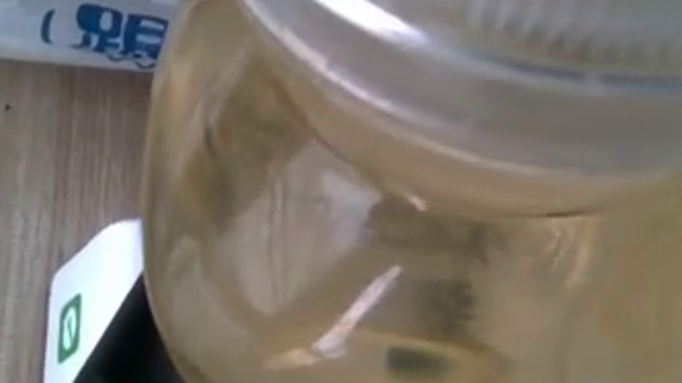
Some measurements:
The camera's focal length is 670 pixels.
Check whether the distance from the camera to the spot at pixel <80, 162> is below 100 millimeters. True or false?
False
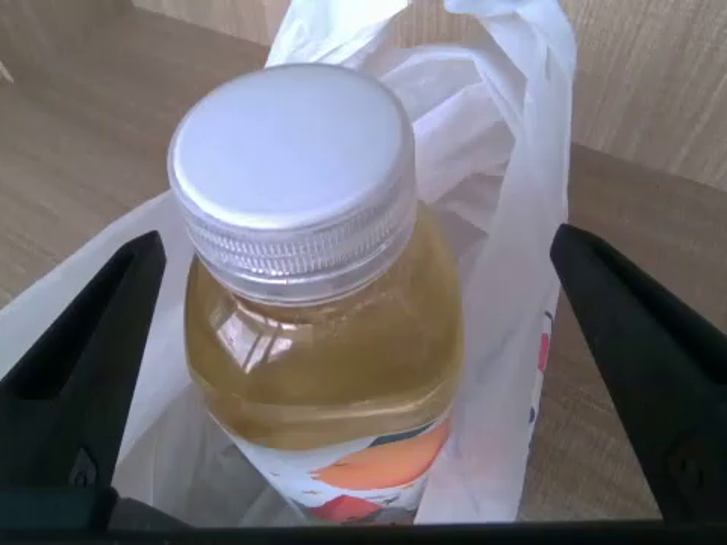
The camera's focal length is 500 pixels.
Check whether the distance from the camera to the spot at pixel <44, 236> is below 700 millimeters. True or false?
True
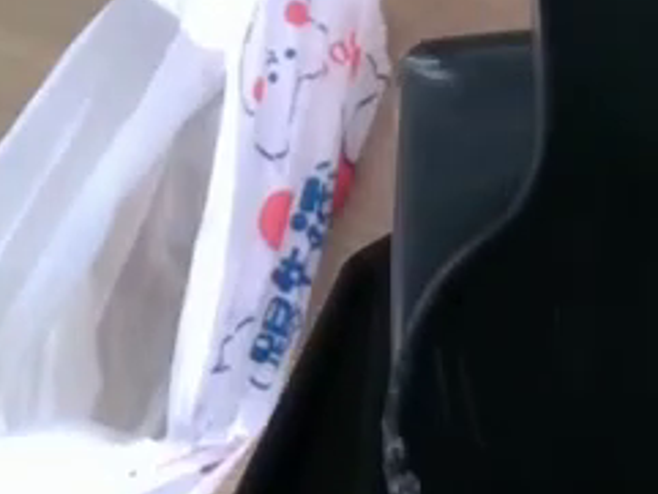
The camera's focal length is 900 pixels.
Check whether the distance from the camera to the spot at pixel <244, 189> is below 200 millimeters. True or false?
False
